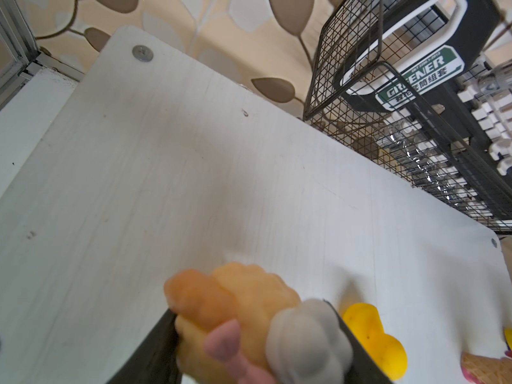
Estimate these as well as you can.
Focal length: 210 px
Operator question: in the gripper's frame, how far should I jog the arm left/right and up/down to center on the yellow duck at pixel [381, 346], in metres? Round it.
0.08 right, then 0.05 down
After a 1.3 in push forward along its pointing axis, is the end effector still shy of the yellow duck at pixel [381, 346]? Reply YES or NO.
NO
